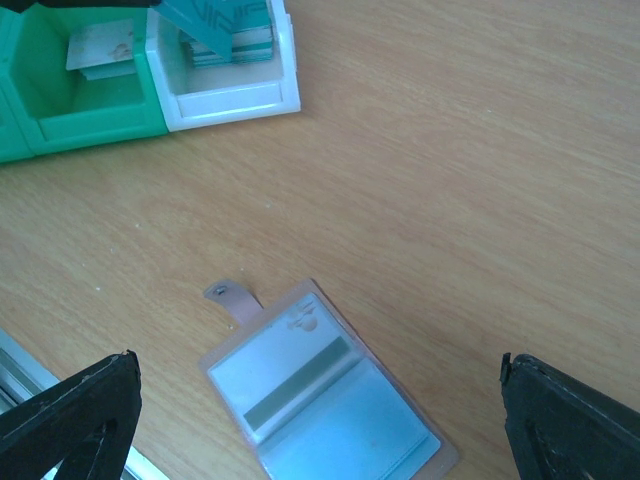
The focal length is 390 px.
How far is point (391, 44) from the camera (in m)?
0.421
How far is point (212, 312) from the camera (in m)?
0.302
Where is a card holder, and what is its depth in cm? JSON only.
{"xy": [320, 400], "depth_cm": 26.2}
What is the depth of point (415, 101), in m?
0.383
